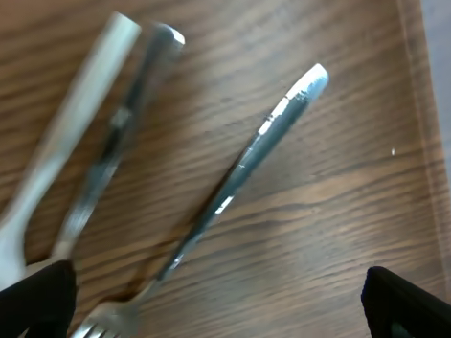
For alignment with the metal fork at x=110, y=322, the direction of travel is left.
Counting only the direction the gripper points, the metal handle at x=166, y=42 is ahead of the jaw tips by 72 mm.
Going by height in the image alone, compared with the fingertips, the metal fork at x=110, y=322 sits lower.
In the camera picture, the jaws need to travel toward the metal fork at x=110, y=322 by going down.
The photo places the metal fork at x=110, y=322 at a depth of 163 mm.
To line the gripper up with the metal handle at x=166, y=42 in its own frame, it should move 23 mm to the left and 61 mm up.
